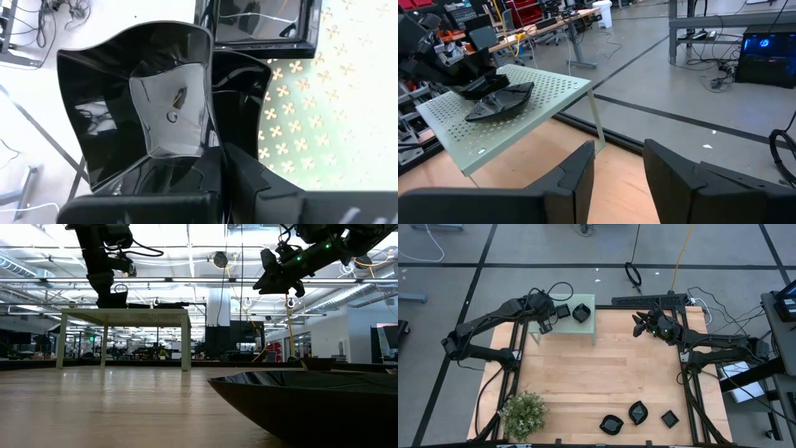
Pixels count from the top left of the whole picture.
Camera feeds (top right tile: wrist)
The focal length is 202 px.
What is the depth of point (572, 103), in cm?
233.0
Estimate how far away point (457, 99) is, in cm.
42.2
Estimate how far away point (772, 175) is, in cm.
116.7
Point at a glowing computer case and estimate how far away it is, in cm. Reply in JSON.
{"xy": [770, 46], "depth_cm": 172.7}
